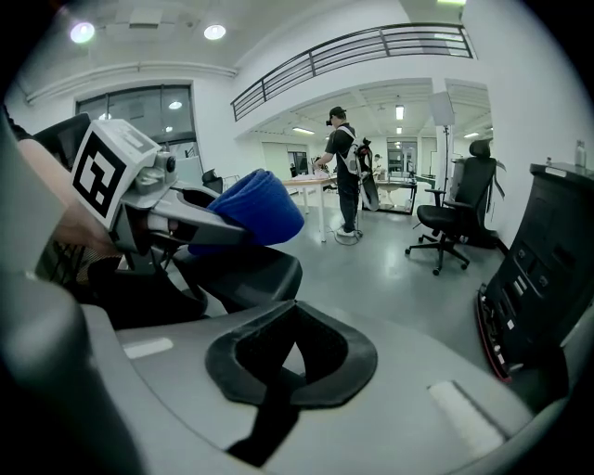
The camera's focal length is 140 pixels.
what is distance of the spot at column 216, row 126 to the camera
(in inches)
135.9
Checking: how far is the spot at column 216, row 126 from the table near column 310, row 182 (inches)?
169.2
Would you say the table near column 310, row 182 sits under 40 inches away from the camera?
No.
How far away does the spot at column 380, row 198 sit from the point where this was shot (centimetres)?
279.7
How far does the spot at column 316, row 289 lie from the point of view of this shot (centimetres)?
109.5
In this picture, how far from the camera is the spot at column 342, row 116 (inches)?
50.5
